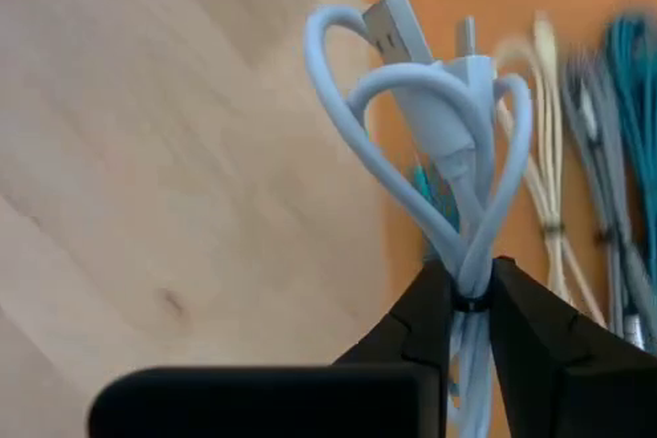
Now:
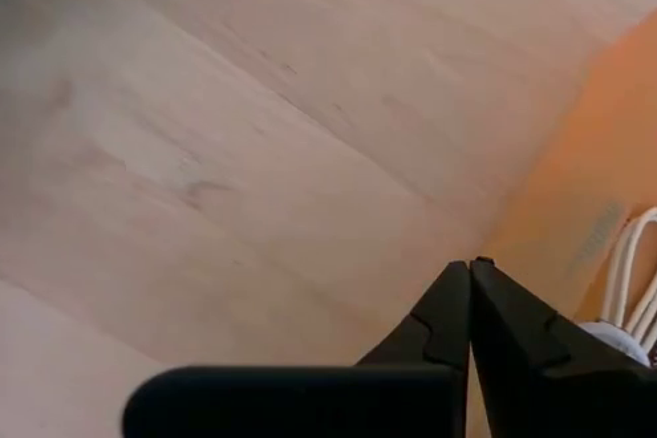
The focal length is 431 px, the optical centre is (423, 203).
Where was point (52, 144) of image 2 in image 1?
out of view
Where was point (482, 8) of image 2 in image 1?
out of view
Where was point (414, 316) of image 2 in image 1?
on the gripper
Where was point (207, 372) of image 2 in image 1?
on the gripper
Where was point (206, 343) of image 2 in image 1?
[501, 19]
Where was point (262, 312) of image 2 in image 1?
[540, 9]
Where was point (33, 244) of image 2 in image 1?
out of view
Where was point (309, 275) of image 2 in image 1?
out of view
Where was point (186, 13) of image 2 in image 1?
out of view
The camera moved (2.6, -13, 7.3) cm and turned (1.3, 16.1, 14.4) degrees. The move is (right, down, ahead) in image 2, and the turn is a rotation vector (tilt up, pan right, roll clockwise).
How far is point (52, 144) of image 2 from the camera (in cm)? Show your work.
In image 1: out of view, so can't triangulate
Depth by eye ≈ 12.6 cm
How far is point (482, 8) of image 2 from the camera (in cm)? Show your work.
In image 1: out of view, so can't triangulate
Depth by eye ≈ 16.0 cm
